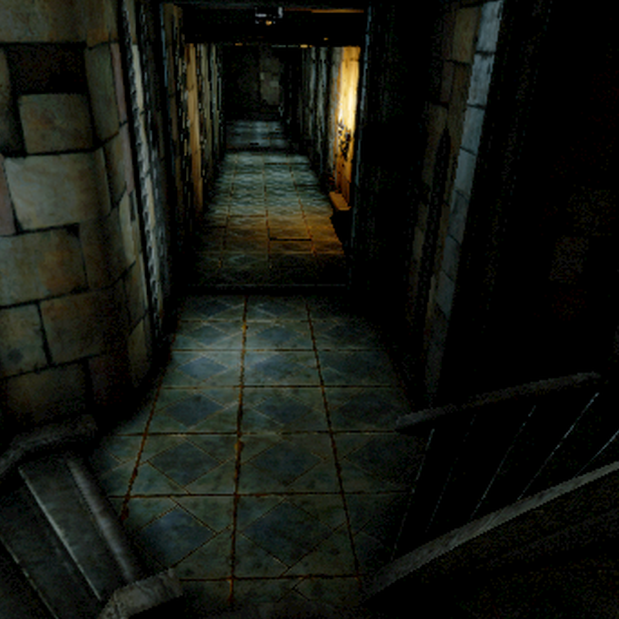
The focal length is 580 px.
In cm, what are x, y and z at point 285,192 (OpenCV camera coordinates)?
(-71, -309, 1663)

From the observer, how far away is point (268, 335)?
791 centimetres

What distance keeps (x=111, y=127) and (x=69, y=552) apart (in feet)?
11.9

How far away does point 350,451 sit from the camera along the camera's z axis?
5.53m

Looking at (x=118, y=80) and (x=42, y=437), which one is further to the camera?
(x=118, y=80)

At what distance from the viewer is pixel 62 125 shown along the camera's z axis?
15.6 ft

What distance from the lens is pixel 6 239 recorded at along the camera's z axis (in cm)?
472

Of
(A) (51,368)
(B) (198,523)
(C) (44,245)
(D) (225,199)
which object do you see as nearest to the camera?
(B) (198,523)

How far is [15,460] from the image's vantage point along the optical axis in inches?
196

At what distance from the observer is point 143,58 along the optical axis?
6.64 m

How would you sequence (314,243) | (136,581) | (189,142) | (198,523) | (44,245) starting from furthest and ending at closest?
(314,243), (189,142), (44,245), (198,523), (136,581)

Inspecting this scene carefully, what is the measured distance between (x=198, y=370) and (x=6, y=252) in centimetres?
274

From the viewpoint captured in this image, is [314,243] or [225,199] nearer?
[314,243]

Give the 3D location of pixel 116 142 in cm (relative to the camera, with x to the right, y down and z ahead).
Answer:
(-175, -146, 546)

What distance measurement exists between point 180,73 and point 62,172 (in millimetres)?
6006

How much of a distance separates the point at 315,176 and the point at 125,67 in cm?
1357

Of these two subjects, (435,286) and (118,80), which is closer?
(118,80)

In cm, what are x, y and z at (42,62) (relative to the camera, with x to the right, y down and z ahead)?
(-198, -178, 455)

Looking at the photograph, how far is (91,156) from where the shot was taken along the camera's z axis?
16.2 feet

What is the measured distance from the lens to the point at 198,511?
4664 millimetres

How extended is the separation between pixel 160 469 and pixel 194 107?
9.18 m

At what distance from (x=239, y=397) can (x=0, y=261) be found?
9.04ft

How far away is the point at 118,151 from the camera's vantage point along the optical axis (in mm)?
5505
